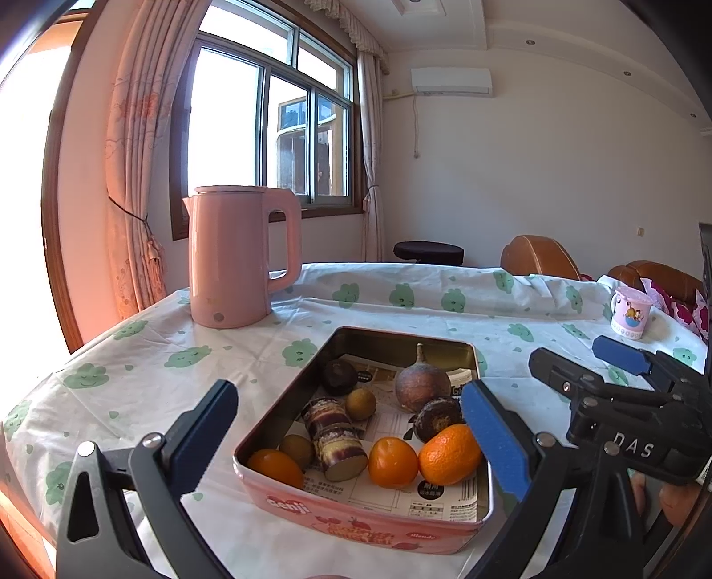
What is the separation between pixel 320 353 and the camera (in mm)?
250

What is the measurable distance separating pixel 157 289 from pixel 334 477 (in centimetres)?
90.0

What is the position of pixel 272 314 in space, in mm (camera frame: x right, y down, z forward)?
(-127, 16, 443)

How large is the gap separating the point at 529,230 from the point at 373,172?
1.53 metres

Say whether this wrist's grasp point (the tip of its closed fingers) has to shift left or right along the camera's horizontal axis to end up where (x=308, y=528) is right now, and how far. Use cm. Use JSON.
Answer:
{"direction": "left", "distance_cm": 2.5}

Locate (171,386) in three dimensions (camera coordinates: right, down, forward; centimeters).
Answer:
(-19.5, 9.0, 24.4)

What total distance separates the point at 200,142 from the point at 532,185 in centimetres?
255.8

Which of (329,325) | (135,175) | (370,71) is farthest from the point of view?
(370,71)

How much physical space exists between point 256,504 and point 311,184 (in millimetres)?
1932

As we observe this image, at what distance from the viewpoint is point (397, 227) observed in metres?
2.56

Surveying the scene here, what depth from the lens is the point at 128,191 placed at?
23.93 inches

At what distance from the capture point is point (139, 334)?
30.5 cm

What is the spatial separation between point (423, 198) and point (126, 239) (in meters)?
2.39

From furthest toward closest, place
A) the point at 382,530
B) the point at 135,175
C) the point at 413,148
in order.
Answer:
the point at 413,148 > the point at 135,175 > the point at 382,530

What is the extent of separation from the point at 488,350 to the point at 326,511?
29.3cm

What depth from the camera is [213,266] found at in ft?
1.18

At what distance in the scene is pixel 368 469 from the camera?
0.16 meters

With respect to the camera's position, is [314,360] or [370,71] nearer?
[314,360]

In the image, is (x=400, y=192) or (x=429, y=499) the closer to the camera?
(x=429, y=499)

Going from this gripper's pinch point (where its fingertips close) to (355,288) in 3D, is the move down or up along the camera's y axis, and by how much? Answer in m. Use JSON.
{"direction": "up", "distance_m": 0.064}

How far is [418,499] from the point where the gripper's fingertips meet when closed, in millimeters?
108

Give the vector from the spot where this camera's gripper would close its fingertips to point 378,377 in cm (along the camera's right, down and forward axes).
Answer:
(3.3, 4.3, 15.0)

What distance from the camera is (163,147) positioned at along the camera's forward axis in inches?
29.04

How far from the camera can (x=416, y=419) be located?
19.6 centimetres

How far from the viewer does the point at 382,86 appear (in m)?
2.10

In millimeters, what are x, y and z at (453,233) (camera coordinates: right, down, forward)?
(990, -673, 2365)

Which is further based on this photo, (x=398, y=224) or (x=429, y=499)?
(x=398, y=224)
